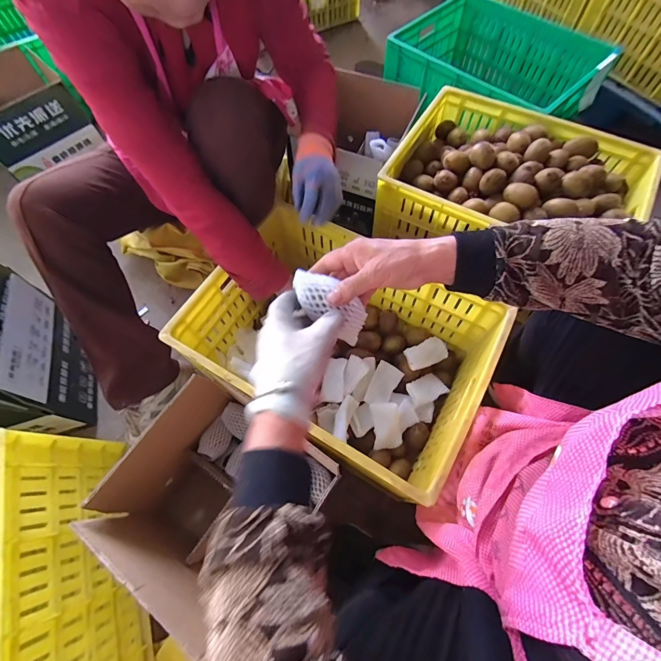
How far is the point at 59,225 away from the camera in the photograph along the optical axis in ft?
1.805

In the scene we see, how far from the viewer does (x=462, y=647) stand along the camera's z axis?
317 millimetres

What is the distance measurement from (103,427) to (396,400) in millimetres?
653

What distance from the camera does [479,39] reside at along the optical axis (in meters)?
1.060

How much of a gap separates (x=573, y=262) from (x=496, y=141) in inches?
25.50

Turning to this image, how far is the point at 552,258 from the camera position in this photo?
317mm

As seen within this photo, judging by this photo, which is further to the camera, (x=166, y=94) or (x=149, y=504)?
(x=149, y=504)

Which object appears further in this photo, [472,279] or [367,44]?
[367,44]

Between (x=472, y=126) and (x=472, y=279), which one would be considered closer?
(x=472, y=279)

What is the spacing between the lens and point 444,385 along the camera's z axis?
695mm

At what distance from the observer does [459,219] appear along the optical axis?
2.231ft

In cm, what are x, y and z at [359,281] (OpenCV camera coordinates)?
(2.8, -4.8, 33.4)

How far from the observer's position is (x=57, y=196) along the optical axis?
0.547 metres

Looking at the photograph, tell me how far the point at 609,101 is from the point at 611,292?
116.3 cm

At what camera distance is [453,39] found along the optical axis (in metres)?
1.101

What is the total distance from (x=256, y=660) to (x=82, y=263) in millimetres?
634

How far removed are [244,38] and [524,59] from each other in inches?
37.06

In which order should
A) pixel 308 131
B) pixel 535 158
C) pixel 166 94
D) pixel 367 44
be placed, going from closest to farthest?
pixel 166 94, pixel 308 131, pixel 535 158, pixel 367 44

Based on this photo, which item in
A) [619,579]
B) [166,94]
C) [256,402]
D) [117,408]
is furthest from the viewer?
[117,408]

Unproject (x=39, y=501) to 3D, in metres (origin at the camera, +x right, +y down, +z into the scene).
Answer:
(-0.419, 0.246, 0.493)

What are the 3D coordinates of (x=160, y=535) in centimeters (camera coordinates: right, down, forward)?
(-30.1, 36.4, 60.7)

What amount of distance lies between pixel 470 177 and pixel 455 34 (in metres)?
0.724

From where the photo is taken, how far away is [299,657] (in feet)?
0.593
